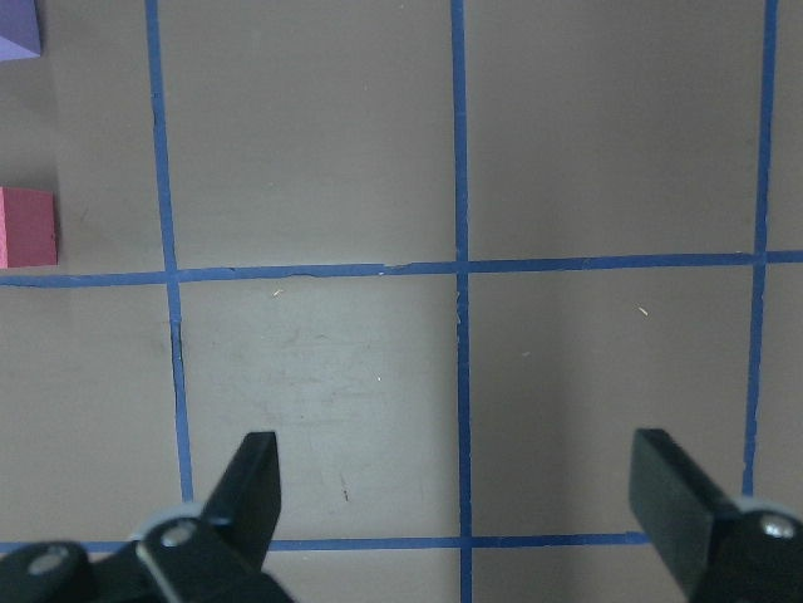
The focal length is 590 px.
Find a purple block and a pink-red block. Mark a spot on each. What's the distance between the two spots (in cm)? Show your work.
Purple block: at (23, 43), depth ≈ 44.7 cm
Pink-red block: at (26, 210), depth ≈ 45.2 cm
Difference across the image ≈ 12.7 cm
Depth difference = 45.2 - 44.7 = 0.5 cm
Total distance = √(difference across the image² + depth difference²) = √(12.7² + 0.5²) = 12.7 cm
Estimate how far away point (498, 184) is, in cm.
47.2
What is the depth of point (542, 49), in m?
0.458
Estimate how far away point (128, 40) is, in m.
0.464
